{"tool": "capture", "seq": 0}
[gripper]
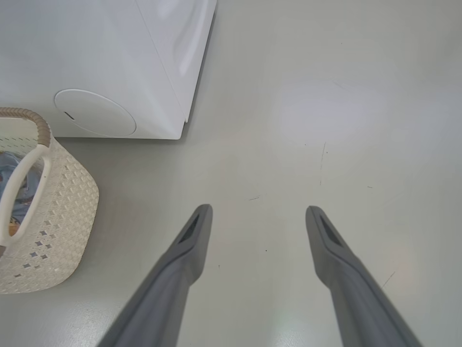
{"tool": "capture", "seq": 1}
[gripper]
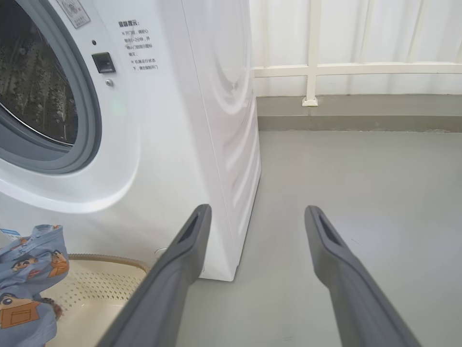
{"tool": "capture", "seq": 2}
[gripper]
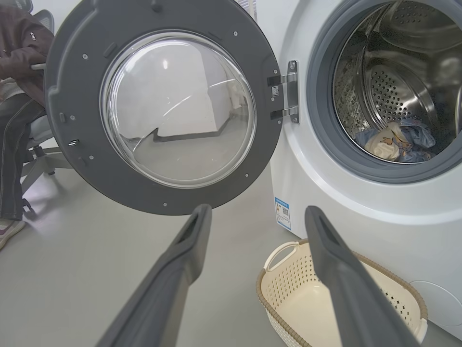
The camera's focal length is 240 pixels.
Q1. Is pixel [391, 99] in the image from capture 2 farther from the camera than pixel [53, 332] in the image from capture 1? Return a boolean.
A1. True

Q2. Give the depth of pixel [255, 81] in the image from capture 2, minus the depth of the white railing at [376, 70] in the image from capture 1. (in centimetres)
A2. -43.0 centimetres

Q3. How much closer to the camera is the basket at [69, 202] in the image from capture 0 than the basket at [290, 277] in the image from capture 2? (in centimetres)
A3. 23.8 centimetres

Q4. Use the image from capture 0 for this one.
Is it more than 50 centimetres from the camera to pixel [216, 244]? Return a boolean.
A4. False

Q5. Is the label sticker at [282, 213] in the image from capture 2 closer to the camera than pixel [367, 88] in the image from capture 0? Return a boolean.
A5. False

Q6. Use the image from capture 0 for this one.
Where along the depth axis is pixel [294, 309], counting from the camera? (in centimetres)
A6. About 26.2 centimetres

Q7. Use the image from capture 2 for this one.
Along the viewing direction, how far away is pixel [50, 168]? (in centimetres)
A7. About 132.5 centimetres

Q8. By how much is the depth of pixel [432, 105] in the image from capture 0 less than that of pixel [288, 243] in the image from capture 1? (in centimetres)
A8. 20.4 centimetres

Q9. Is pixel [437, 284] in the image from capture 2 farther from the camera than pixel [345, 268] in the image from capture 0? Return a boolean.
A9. True

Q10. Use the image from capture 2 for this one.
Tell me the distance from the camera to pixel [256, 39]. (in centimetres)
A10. About 43.2 centimetres

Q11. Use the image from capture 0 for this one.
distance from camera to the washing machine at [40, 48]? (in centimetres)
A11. About 24.8 centimetres

